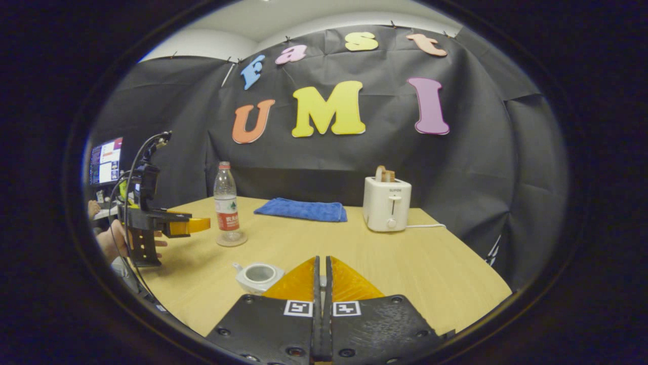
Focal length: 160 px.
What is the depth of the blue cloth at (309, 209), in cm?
66.3
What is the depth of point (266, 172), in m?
0.809
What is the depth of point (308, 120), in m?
0.715
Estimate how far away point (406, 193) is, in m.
0.419
